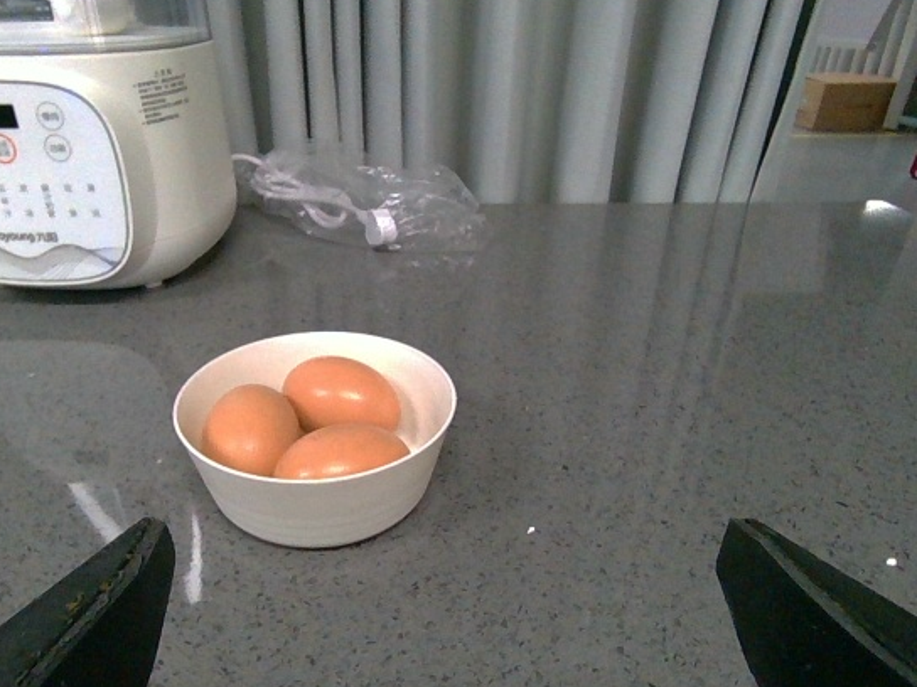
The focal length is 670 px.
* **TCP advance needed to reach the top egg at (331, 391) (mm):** 183
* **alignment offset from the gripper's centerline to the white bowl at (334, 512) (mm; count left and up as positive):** [+25, -96]
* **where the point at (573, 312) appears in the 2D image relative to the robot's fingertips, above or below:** above
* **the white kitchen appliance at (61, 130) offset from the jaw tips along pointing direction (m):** 0.36
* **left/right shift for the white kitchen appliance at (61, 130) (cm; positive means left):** +20
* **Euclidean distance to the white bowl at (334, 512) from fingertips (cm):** 15
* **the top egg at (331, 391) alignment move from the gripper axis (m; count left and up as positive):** [+0.03, -0.08]
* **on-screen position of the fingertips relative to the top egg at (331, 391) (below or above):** below
